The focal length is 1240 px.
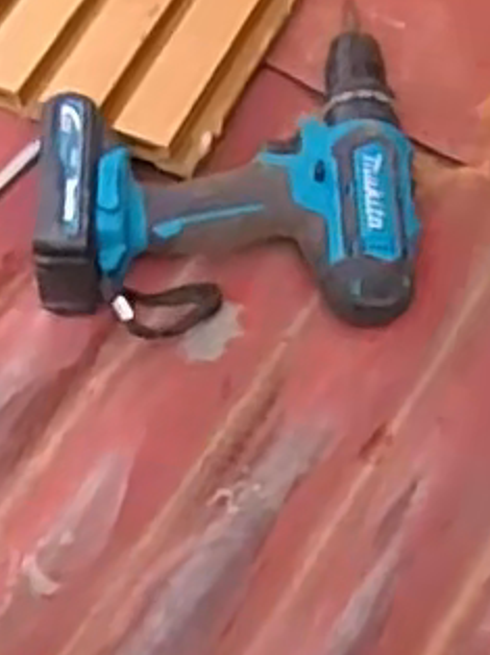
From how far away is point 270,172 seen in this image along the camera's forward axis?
703 millimetres

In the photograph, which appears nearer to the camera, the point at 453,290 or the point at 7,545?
the point at 7,545

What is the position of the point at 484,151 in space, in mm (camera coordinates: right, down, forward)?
(146, -107, 748)

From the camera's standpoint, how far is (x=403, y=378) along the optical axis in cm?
68.6

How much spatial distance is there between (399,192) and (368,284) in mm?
61

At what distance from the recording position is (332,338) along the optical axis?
696 millimetres

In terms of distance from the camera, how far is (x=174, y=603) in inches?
24.66

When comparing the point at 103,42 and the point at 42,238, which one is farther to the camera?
the point at 103,42

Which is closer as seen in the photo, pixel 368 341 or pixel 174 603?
pixel 174 603

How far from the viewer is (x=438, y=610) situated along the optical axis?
632 millimetres

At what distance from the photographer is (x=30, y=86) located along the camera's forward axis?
740 millimetres

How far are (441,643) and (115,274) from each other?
10.04 inches

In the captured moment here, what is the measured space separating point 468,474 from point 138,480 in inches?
6.81

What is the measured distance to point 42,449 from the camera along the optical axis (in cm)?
67.3

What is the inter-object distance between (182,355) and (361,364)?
0.328ft

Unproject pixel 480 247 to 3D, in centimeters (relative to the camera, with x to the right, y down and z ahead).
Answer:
(13.9, -4.8, 72.8)

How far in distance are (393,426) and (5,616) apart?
225mm

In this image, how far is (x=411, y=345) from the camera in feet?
2.292

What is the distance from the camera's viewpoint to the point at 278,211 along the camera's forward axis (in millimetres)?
691

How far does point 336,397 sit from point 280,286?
0.077m

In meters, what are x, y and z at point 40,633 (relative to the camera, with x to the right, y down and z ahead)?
(-0.101, 0.151, 0.628)
